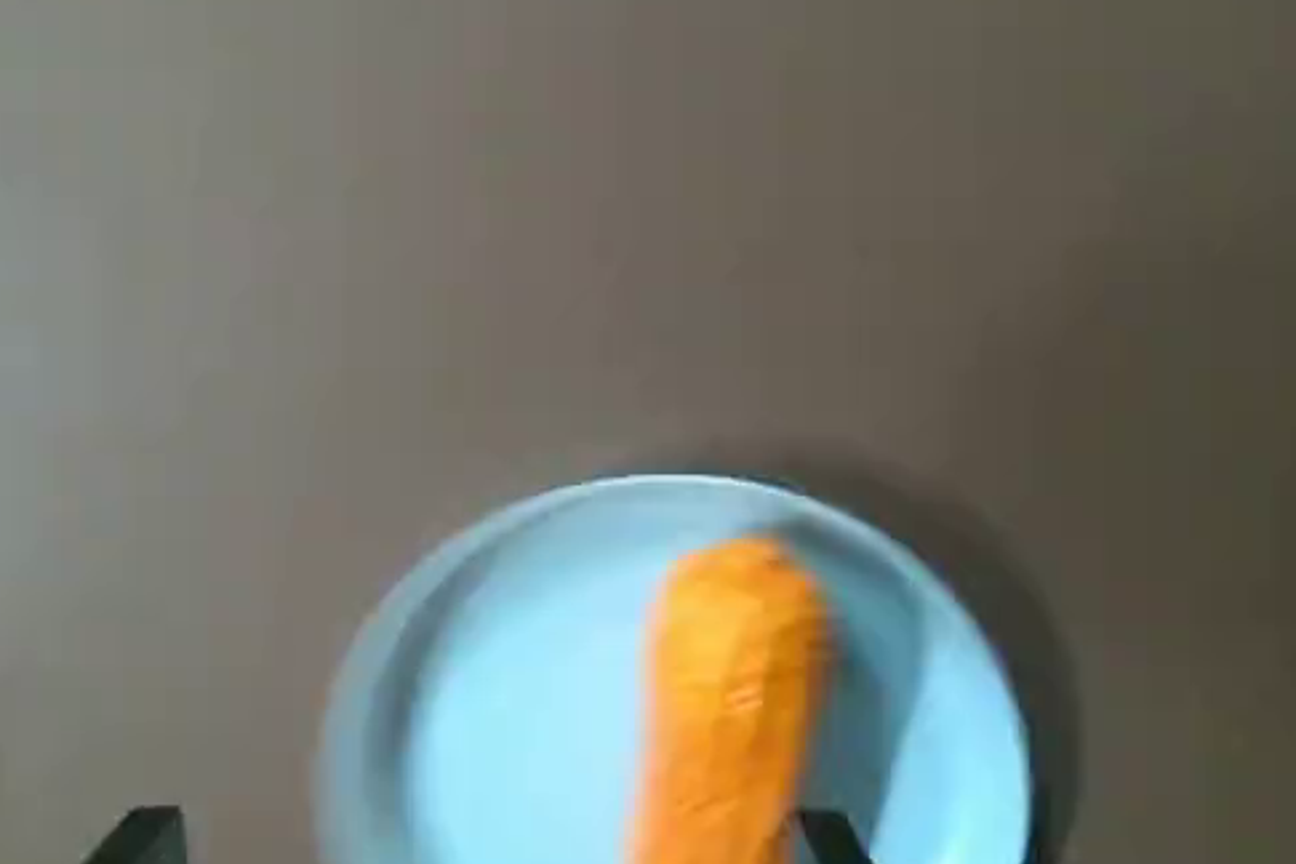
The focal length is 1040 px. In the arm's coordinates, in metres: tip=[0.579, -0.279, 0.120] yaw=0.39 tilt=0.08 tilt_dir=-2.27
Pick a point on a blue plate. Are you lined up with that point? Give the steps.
Blue plate: pixel (481, 726)
Going straight down, the gripper lands at: (554, 588)
Error right in the picture ≈ -0.021 m
Error up in the picture ≈ -0.042 m
Picture right, in the arm's axes = (cos(yaw), sin(yaw)) = (cos(0.39), sin(0.39)) = (0.925, 0.380)
Picture up, in the arm's axes = (-sin(yaw), cos(yaw)) = (-0.380, 0.925)
Move = error right * picture right + error up * picture up = -0.021 * (0.925, 0.380) + (-0.042) * (-0.380, 0.925) = (-0.003, -0.047) m
Target = tip + move = (0.579, -0.279) + (-0.003, -0.047) = (0.576, -0.326) m
Distance to move = sqrt((-0.003)^2 + (-0.047)^2) = 0.047 m
Lined up (within 0.02 m)? 0.047 >= 0.02, so no
